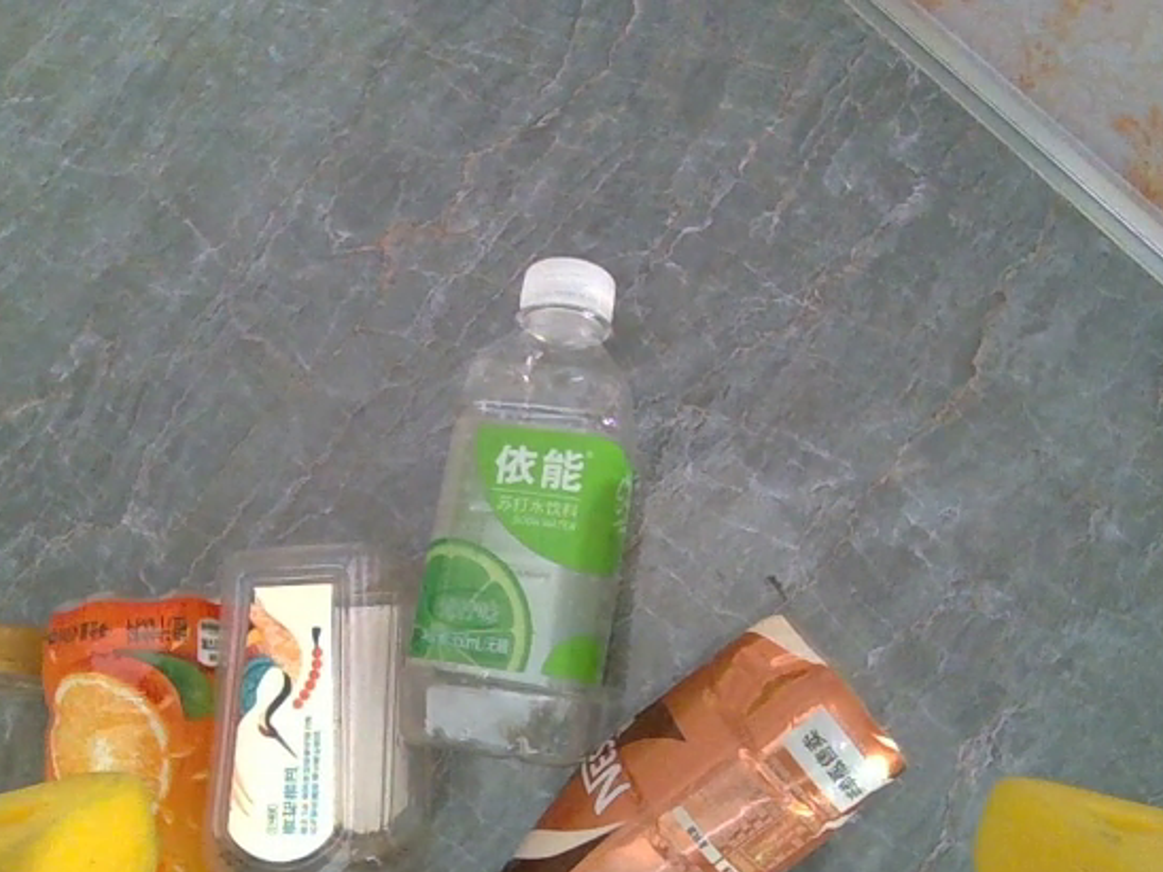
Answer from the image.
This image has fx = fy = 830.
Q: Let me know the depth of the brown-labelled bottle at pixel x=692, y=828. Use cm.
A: 21.2 cm
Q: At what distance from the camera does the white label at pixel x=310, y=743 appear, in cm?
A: 23.4 cm
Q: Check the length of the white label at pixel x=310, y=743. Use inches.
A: 3.0 in
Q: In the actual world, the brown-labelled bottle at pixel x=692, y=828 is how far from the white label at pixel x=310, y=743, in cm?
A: 10.8 cm
